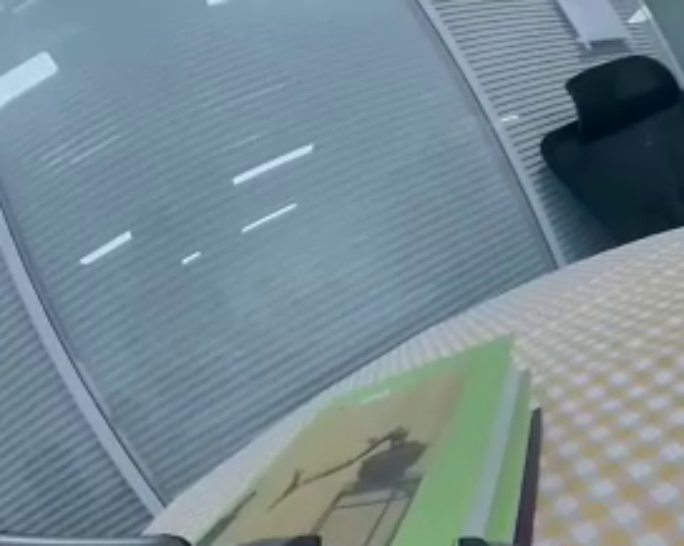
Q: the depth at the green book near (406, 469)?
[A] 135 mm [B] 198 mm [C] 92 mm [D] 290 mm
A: [A]
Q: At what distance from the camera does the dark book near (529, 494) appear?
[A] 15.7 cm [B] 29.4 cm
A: [A]
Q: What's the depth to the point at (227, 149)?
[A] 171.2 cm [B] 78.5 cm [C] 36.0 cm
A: [B]
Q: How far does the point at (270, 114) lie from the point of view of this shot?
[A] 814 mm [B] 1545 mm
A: [A]
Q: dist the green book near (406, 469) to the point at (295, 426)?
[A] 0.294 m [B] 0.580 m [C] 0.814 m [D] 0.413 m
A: [D]
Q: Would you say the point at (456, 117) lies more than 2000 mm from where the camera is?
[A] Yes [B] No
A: [B]
